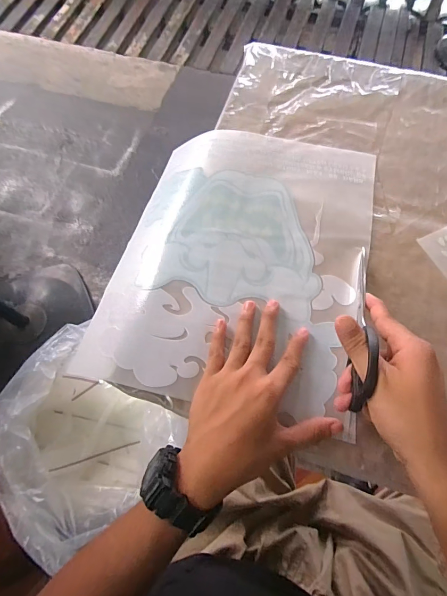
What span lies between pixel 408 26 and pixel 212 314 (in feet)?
7.565

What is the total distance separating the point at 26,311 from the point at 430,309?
1182mm

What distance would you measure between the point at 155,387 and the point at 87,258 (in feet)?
3.688

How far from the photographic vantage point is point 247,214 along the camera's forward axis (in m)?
0.401

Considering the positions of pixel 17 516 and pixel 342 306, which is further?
pixel 17 516

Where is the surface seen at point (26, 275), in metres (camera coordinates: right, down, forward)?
(-0.750, -0.086, 1.279)

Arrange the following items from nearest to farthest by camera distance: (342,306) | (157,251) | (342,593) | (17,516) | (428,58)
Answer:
(342,306) < (157,251) < (342,593) < (17,516) < (428,58)

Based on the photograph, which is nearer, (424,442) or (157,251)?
(424,442)

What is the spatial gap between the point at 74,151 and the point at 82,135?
0.100 m

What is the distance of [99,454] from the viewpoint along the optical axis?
32.31 inches

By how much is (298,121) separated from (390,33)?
77.95 inches

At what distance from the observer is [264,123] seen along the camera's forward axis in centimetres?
46.0

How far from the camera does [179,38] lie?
183.2 centimetres

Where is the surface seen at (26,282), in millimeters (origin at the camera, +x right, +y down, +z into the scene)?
(-750, -60, 1282)

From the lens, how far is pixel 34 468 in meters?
0.657

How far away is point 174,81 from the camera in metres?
1.653

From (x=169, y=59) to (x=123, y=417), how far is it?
1815 millimetres

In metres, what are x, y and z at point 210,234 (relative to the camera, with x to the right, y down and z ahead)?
(-0.015, -0.074, 0.393)

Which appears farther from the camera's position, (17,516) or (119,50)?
(119,50)

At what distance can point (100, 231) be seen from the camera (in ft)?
4.500

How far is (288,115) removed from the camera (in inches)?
18.24

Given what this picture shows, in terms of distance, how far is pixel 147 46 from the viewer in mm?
1824

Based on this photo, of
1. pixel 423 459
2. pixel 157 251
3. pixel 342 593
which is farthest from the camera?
pixel 342 593
